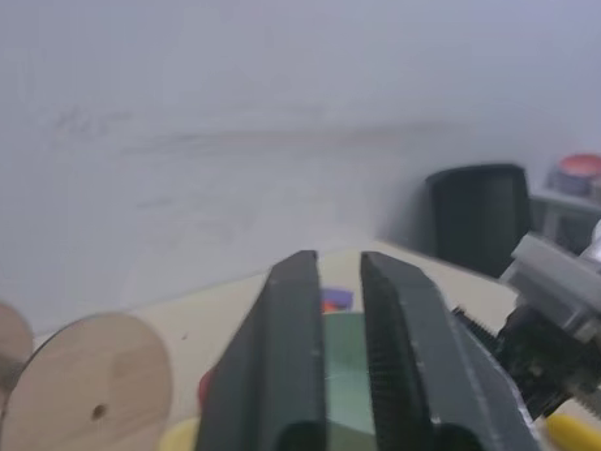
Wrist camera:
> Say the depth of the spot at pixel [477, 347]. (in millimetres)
69 mm
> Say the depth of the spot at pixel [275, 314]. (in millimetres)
71 mm
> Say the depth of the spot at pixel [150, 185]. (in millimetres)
757 mm
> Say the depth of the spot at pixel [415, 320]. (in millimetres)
70 mm
